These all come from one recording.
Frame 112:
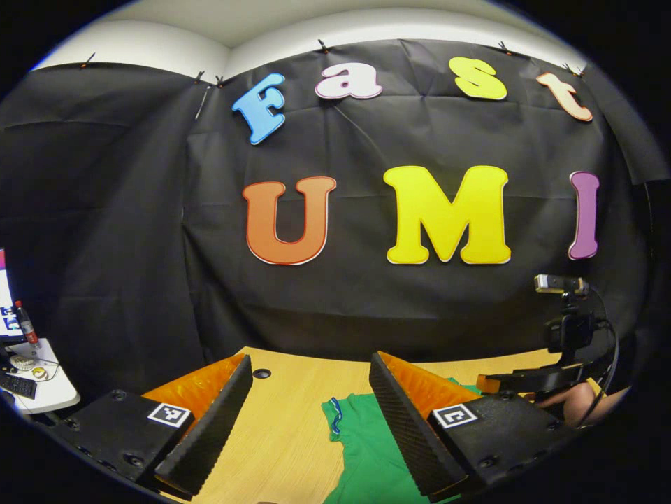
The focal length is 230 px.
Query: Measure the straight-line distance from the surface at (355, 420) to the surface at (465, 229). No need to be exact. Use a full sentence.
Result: The segment joining the surface at (355, 420) and the surface at (465, 229) has a length of 579mm.
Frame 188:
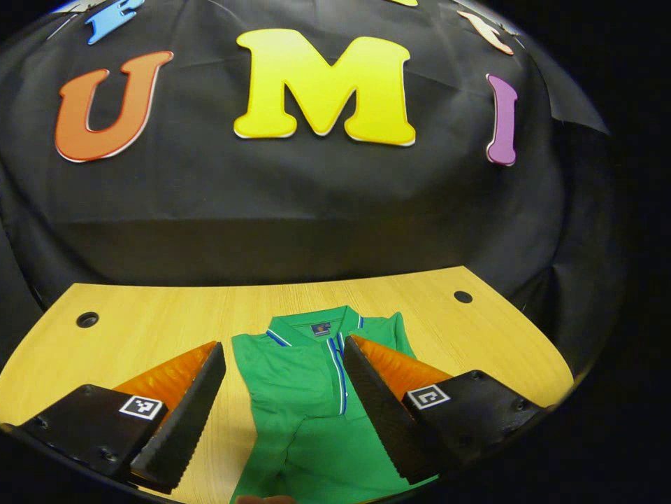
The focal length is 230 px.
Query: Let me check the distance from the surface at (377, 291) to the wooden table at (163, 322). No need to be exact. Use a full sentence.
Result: The distance of the surface at (377, 291) from the wooden table at (163, 322) is about 444mm.
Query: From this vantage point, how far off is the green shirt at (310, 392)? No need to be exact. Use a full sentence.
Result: Looking through the camera, the green shirt at (310, 392) is about 244mm away.
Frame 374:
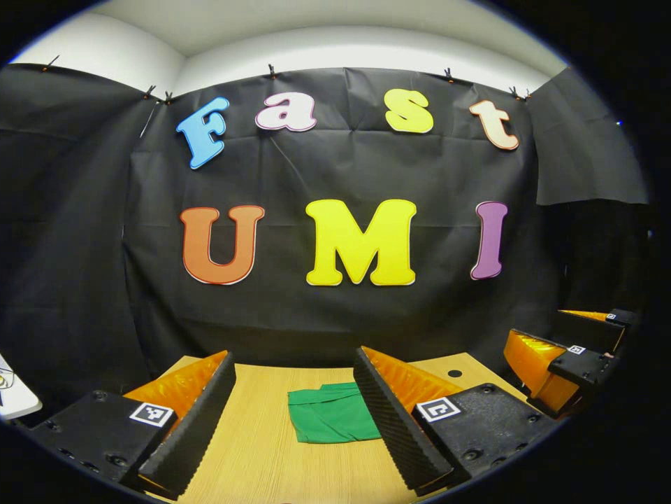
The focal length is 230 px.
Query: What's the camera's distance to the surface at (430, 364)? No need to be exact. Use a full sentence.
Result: The camera sees the surface at (430, 364) at a depth of 535mm.
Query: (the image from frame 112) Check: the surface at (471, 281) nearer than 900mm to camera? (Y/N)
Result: Y
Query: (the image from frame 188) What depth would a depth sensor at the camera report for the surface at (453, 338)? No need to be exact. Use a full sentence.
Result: Measured from the camera, the surface at (453, 338) is 358mm away.
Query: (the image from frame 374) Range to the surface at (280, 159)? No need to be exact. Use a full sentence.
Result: The surface at (280, 159) lies at roughly 541mm from the camera.
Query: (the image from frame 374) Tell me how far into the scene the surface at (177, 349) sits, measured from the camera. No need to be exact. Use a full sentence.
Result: The camera sees the surface at (177, 349) at a depth of 516mm.
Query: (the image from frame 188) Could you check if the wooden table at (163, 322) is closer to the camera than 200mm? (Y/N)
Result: N
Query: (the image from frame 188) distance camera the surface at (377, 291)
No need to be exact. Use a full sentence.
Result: The distance from the camera to the surface at (377, 291) is 480mm.
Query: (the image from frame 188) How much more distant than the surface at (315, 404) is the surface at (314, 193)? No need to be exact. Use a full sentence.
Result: The camera's distance to the surface at (314, 193) is greater than its distance to the surface at (315, 404) by 149mm.
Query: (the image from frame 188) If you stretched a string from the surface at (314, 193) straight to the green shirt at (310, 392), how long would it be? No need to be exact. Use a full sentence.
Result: distance from the surface at (314, 193) to the green shirt at (310, 392) is roughly 353mm
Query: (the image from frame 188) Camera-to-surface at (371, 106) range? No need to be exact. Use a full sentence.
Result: The surface at (371, 106) appears at a camera distance of 316mm.
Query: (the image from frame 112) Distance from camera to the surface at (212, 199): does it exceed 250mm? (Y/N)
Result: Y
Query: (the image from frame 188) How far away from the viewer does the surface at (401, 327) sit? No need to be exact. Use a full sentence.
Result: Along the camera's viewing axis, the surface at (401, 327) is 366mm out.
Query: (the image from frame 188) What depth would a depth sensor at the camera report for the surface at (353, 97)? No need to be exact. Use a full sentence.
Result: The distance between the lens and the surface at (353, 97) is 304mm.
